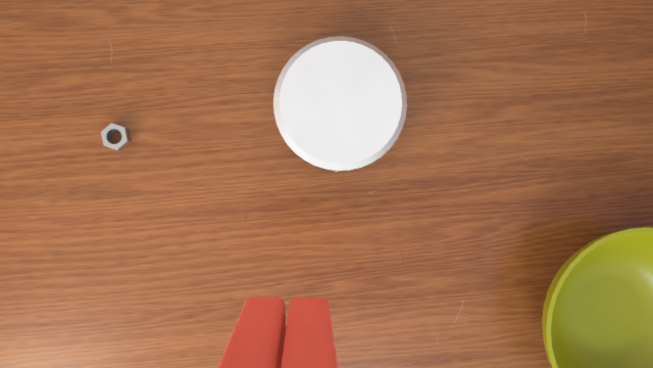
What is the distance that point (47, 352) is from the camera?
0.322 metres

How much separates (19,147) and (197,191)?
12.4 centimetres

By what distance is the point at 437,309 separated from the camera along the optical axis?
0.332 m

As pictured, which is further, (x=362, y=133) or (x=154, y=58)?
(x=154, y=58)

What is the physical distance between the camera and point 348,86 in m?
0.293

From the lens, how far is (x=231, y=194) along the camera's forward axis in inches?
12.83

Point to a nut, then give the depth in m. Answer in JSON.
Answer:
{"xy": [108, 135], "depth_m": 0.317}

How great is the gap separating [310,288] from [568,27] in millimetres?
261

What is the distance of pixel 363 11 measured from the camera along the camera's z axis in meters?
0.328

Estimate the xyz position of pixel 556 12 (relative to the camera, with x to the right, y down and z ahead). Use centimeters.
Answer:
(16.4, -12.2, 33.3)

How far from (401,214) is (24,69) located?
277mm

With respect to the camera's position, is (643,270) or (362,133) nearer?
(362,133)

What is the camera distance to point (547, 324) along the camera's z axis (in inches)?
11.52

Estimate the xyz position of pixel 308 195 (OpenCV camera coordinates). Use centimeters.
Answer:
(-1.3, 0.8, 32.8)

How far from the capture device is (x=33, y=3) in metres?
0.319

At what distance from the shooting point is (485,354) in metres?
0.334

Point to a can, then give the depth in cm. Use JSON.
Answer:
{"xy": [340, 103], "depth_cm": 29.3}

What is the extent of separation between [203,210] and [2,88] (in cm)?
15.9

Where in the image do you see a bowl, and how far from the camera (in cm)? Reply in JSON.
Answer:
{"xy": [603, 305], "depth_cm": 33.3}
